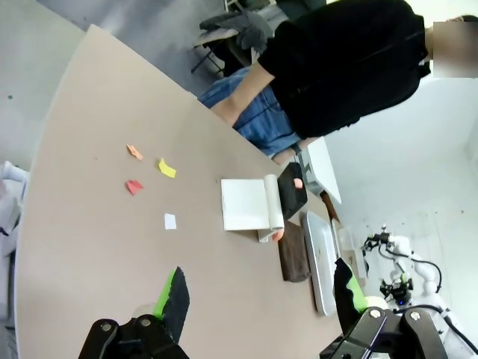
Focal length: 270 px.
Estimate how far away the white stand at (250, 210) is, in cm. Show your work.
True size ≈ 10.9 cm
Edges: (222, 213), (280, 207)
Size in pixels = √((280 − 222)² + (213 − 207)²) = 58 px
Distance = focal length × true size / size in pixels = 270 × 10.9 / 58 = 50.7 cm
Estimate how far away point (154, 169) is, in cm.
38.3
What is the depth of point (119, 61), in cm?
37.3
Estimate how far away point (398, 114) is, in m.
2.844
